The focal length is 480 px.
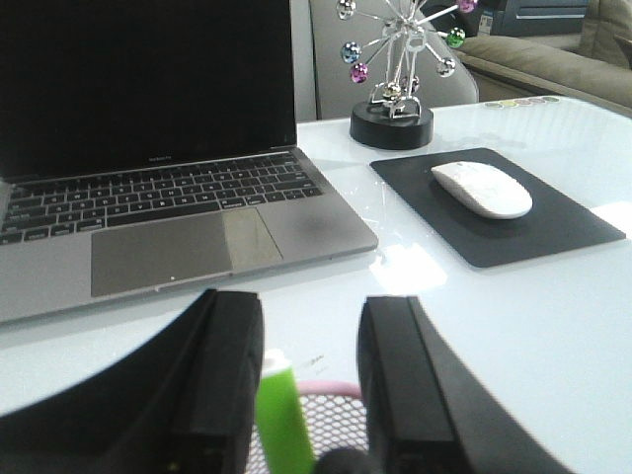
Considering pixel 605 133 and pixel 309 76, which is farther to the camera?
pixel 309 76

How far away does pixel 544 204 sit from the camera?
481 mm

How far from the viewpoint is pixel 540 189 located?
511 mm

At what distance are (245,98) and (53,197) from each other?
8.31 inches

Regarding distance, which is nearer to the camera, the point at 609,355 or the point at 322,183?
the point at 609,355

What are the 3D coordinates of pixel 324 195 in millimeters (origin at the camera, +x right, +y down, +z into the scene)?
(7, -19, 468)

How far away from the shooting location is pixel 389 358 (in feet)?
0.29

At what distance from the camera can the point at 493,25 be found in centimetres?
164.6

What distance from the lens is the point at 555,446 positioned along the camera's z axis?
260 mm

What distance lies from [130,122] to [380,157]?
27.7 cm

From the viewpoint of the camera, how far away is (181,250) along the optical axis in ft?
1.25

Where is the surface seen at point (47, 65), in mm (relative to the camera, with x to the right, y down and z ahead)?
(-246, -137, 447)

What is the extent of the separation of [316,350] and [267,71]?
324mm

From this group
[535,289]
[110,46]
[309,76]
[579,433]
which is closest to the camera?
[579,433]

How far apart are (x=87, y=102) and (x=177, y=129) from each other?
86mm

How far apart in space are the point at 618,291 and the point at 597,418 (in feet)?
0.44

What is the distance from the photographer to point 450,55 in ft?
2.61

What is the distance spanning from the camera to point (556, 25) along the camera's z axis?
5.597 feet

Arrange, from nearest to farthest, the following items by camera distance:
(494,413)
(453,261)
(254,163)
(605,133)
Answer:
1. (494,413)
2. (453,261)
3. (254,163)
4. (605,133)

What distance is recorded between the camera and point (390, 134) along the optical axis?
0.58 meters

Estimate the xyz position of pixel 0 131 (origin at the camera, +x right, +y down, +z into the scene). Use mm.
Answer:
(-293, -77, 453)

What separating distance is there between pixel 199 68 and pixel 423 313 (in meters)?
0.45

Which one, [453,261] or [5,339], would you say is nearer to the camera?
[5,339]
